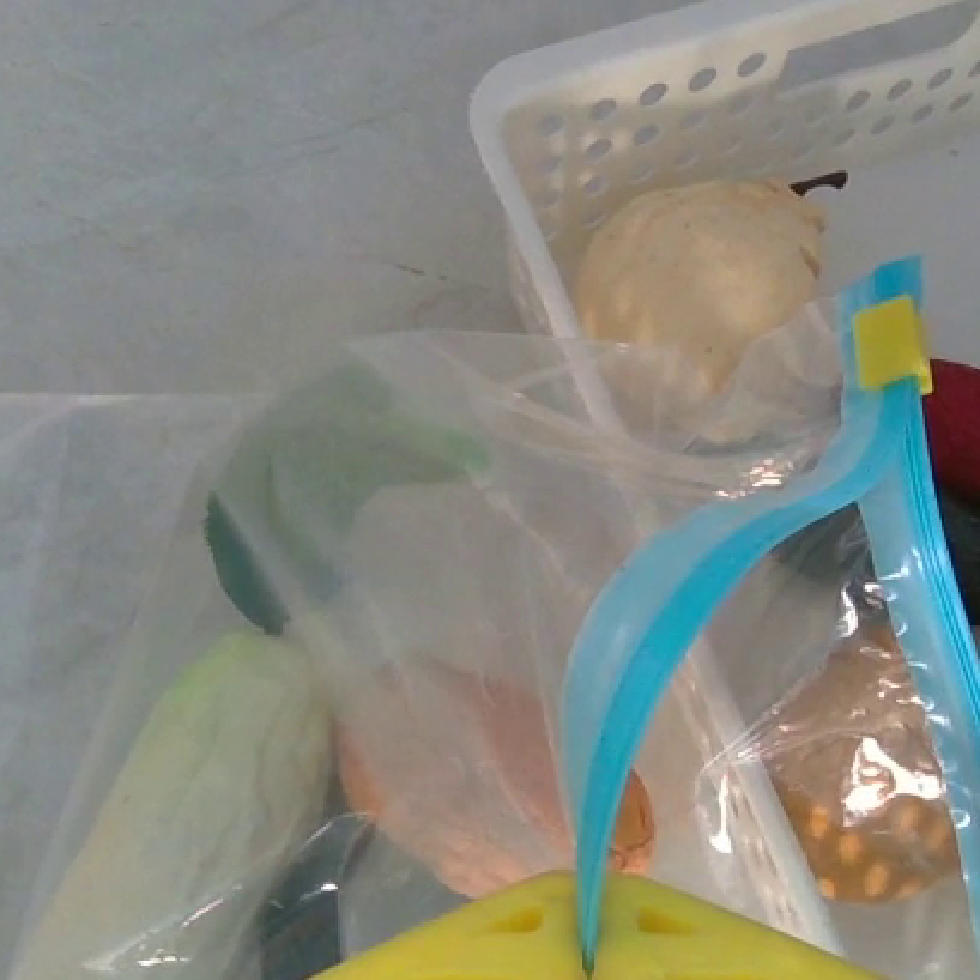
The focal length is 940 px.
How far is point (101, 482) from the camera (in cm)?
28.5
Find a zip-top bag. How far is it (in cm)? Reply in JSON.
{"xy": [118, 545], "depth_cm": 28.1}
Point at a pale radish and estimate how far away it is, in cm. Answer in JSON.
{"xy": [166, 856], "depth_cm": 23.5}
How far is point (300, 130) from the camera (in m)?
0.316
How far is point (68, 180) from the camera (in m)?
0.306
